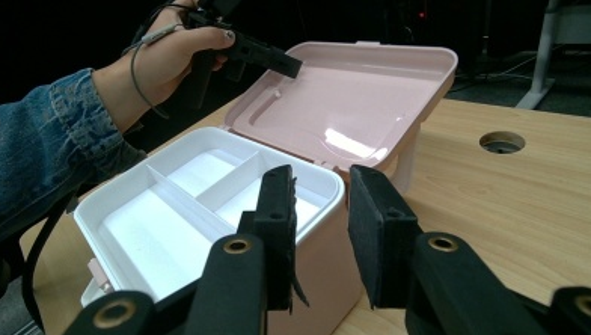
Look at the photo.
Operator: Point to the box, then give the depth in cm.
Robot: (323, 184), 25 cm
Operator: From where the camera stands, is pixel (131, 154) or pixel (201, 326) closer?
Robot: pixel (201, 326)
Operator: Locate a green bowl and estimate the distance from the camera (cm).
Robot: Green bowl not found
